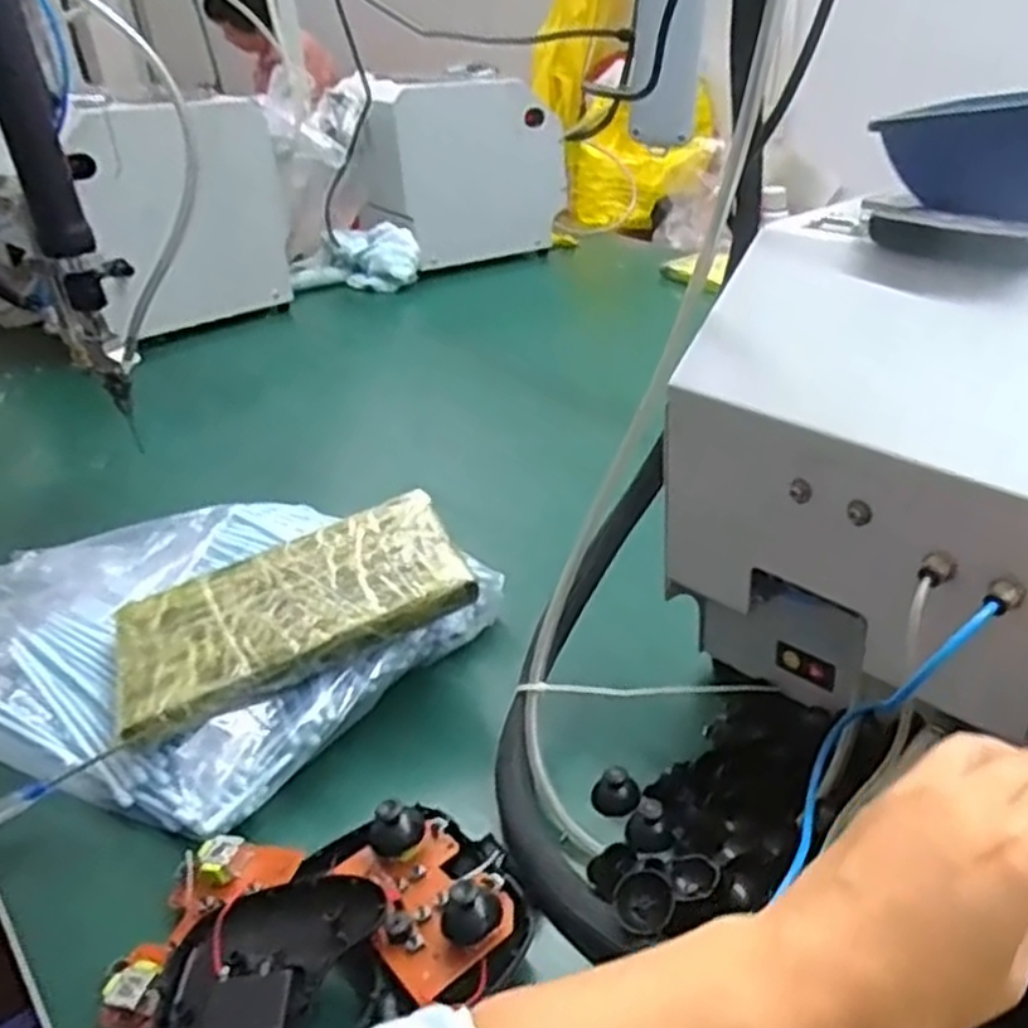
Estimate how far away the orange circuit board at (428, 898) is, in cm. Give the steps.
Endpoints: (374, 836), (469, 1002)
Real span ≈ 8.6 cm
Apparent span = √((469 - 374)² + (1002 - 836)²) = 191 px
Focal length ≈ 890 px
Depth = focal length × real span / apparent span = 890 × 8.6 / 191 = 40.1 cm
